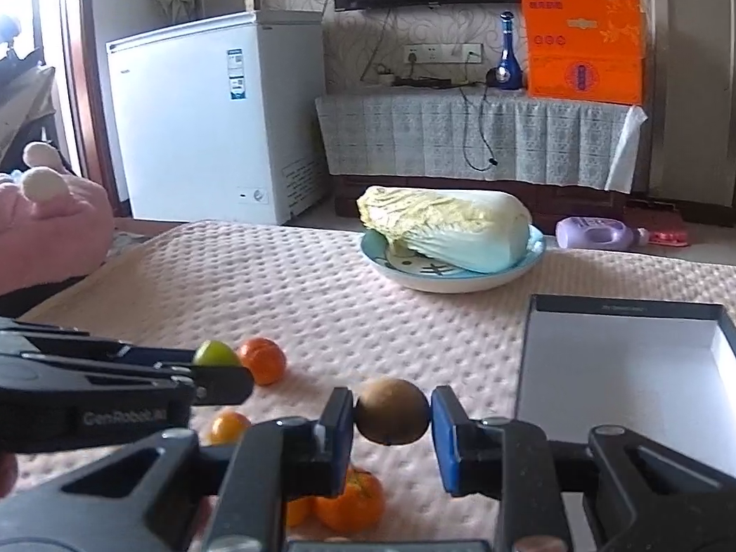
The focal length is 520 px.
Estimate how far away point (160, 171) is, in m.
2.123
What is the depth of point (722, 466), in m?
0.272
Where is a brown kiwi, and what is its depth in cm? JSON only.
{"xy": [390, 411], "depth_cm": 14.0}
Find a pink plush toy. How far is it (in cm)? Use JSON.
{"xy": [29, 219], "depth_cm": 52.5}
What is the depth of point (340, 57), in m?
2.299
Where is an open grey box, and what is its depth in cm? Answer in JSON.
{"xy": [628, 380], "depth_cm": 36.9}
